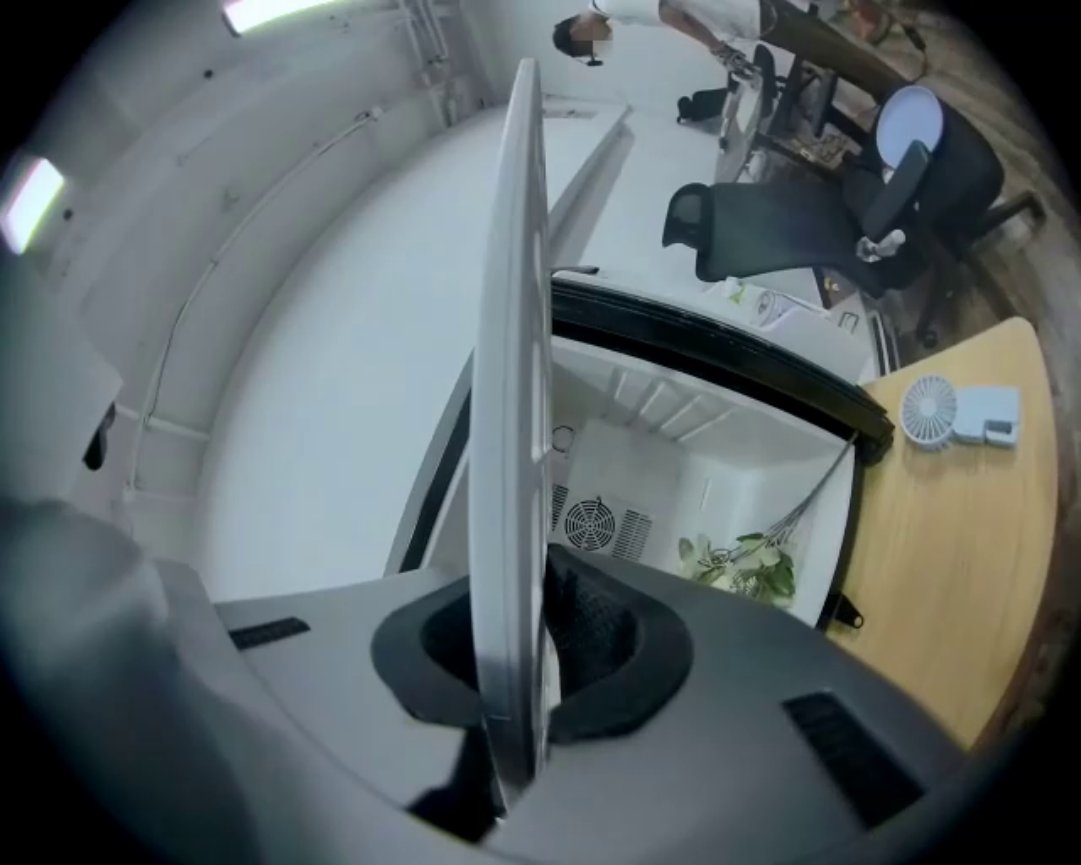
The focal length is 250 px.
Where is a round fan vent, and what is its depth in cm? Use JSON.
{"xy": [592, 524], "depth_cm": 39.6}
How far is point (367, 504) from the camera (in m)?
0.655
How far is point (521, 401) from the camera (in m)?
0.070
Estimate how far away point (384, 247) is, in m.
0.975
